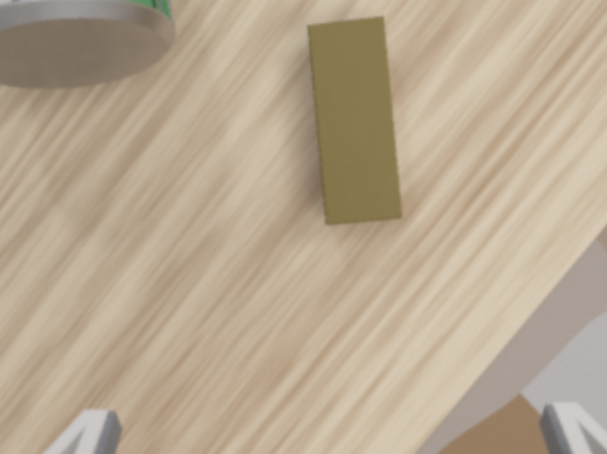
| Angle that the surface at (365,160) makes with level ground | 0 deg |
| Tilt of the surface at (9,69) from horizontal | 90 deg |
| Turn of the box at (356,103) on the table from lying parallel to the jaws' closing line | 86 deg |
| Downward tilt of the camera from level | 84 deg |
